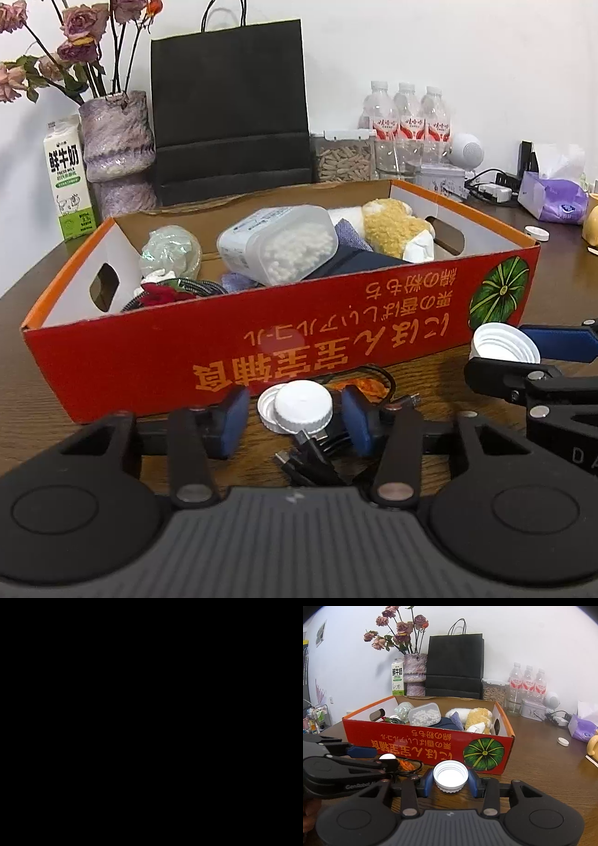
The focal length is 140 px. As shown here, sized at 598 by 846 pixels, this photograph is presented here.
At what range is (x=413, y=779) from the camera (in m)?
0.100

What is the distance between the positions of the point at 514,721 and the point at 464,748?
0.331 m

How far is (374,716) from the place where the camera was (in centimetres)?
32.4

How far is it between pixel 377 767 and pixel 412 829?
0.349ft

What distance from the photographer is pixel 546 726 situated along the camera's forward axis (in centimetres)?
43.0

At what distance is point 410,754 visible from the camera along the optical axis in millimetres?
224

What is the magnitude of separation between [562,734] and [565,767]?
0.240 meters

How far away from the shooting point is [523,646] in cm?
47.6

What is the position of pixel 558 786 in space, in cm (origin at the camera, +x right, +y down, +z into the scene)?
(19.2, 8.3, 17.8)

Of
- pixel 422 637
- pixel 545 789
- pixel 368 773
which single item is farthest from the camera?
pixel 422 637

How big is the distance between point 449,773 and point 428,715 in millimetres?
166

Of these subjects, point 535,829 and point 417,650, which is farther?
point 417,650

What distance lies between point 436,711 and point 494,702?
0.617 ft

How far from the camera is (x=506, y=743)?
0.180 meters

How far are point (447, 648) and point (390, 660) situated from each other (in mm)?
443

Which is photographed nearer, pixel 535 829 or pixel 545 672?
pixel 535 829

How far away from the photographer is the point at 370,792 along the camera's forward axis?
0.073 meters

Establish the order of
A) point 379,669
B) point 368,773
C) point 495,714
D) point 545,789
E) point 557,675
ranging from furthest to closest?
1. point 379,669
2. point 557,675
3. point 495,714
4. point 545,789
5. point 368,773

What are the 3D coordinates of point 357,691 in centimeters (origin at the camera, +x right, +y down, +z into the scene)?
(-79.8, -40.9, 92.4)

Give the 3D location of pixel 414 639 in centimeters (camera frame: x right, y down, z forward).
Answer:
(-18.4, -50.7, 54.2)

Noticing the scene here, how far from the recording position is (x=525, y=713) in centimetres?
50.2

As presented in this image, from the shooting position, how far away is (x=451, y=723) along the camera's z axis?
28.7 cm

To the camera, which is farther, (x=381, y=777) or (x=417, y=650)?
(x=417, y=650)
